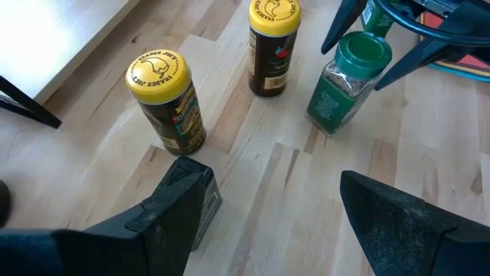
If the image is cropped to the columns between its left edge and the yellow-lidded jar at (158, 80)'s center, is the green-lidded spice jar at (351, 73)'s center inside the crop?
no
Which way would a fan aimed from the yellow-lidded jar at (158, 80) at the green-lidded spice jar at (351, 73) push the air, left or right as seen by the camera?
right
